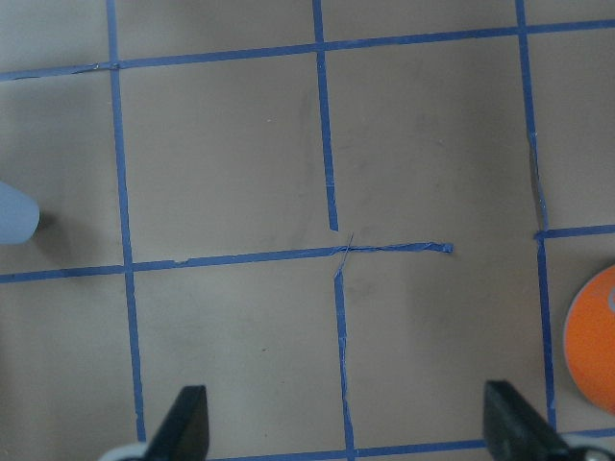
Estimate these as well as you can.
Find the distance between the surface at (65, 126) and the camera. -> The depth of the surface at (65, 126) is 52.4 centimeters.
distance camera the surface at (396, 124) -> The surface at (396, 124) lies at roughly 52.0 centimeters from the camera.
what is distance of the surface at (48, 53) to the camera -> The surface at (48, 53) lies at roughly 52.3 centimeters from the camera.
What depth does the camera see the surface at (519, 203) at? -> The surface at (519, 203) appears at a camera distance of 51.9 centimeters.
